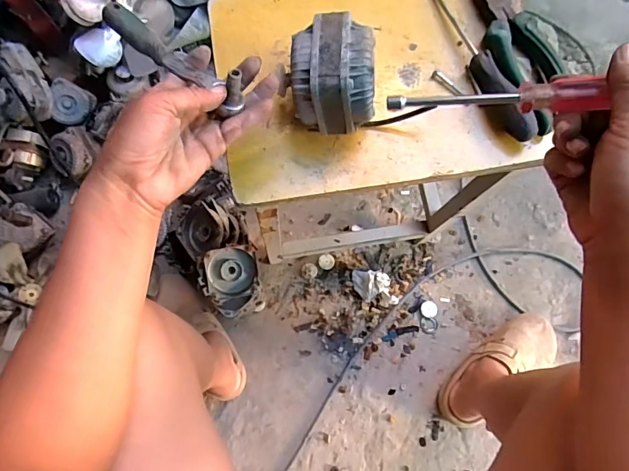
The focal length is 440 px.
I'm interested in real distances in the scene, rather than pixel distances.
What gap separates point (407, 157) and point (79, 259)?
30.2 centimetres

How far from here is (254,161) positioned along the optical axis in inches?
16.50

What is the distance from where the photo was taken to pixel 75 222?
11.62 inches

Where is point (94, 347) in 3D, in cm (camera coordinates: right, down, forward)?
(-15.0, 7.6, 29.4)

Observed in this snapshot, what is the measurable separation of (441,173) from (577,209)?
0.454 feet

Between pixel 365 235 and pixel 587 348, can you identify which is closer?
pixel 587 348

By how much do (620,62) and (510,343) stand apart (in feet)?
1.854

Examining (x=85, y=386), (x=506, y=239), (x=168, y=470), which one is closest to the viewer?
(x=85, y=386)

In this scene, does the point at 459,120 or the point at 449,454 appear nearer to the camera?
the point at 459,120

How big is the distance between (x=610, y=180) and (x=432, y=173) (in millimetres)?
165

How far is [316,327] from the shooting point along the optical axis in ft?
2.652

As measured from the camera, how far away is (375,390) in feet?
2.574

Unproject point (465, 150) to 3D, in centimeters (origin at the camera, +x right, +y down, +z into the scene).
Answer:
(15.0, -8.5, 43.7)

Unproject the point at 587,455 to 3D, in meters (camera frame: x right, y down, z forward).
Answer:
(0.184, 0.149, 0.300)

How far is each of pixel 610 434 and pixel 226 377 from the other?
552 mm

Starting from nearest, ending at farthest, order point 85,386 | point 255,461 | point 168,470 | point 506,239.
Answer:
1. point 85,386
2. point 168,470
3. point 255,461
4. point 506,239

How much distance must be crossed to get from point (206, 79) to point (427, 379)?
0.650m

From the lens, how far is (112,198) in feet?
0.991

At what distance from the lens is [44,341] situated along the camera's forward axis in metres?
0.280

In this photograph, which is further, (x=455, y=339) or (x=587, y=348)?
(x=455, y=339)

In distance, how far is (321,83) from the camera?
1.154 feet

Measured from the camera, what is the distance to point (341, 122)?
1.290 ft

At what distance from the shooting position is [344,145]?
1.421 ft
